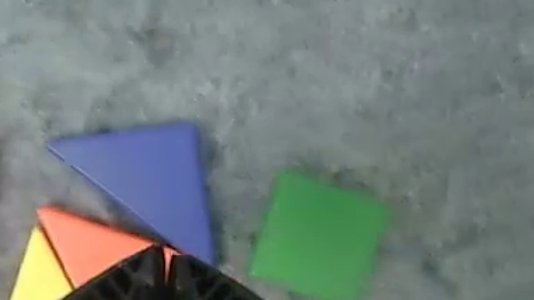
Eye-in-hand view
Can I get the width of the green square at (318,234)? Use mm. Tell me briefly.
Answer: The true width of the green square at (318,234) is 37 millimeters.
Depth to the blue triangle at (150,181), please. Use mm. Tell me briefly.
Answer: The blue triangle at (150,181) has a depth from the camera of 191 millimeters.
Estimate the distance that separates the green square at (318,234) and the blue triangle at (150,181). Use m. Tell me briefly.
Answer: From the green square at (318,234) to the blue triangle at (150,181) it is 0.054 meters.
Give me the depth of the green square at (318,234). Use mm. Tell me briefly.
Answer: The green square at (318,234) appears at a camera distance of 195 millimeters.
